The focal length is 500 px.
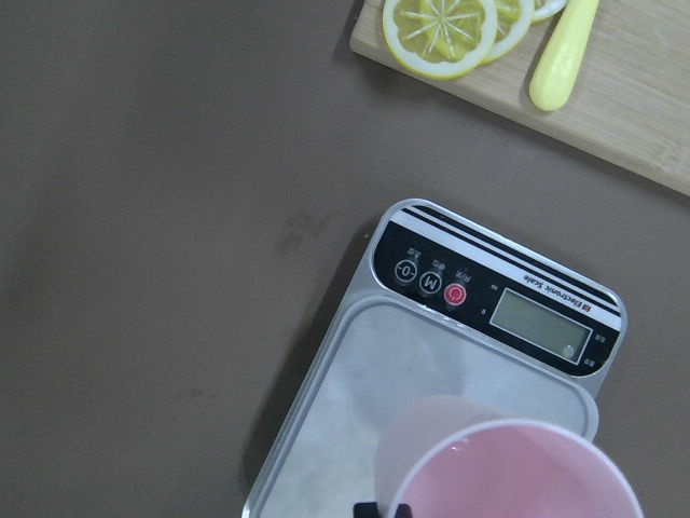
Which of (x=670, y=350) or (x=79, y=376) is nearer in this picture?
(x=79, y=376)

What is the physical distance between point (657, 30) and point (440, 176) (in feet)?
0.46

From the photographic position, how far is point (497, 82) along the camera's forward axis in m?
0.27

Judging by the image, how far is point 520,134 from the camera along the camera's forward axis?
287 mm

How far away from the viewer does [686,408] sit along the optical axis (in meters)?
0.30

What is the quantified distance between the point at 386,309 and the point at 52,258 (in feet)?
0.60

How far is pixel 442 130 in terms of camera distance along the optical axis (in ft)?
0.93

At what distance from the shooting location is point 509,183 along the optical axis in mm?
287

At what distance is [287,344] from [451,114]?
0.523ft

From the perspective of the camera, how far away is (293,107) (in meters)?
0.28

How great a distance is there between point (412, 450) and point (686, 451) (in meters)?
0.22

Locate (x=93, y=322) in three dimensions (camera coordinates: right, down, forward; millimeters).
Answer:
(-138, 33, 275)

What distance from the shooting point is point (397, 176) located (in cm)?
28.3

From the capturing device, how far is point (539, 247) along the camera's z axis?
290 mm

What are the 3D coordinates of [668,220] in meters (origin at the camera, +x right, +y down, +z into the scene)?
(0.190, -0.024, 0.293)

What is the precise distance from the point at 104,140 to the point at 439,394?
0.22 meters

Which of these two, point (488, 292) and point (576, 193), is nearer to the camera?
point (488, 292)

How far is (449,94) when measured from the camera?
0.28m

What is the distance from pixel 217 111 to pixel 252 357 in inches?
5.41

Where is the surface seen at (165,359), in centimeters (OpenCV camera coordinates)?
(-10.0, 5.4, 27.8)
